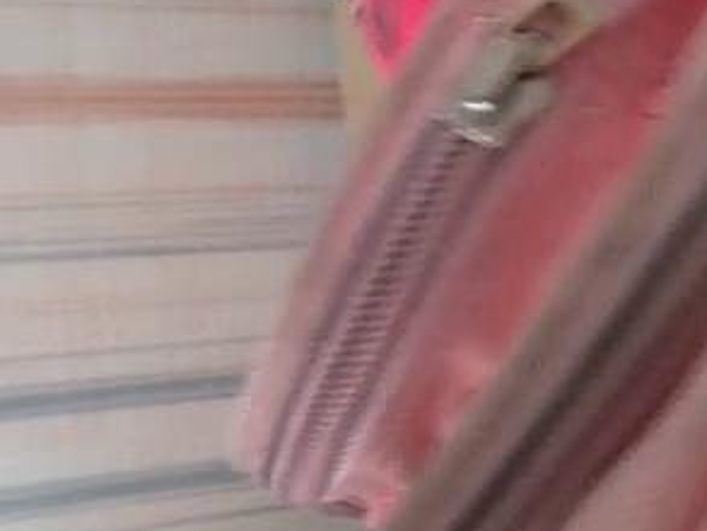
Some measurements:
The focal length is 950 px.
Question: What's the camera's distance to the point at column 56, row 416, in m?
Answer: 0.711 m

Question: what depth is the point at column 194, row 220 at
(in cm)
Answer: 75.4 cm

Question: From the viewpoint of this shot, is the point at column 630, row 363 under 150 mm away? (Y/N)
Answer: Y

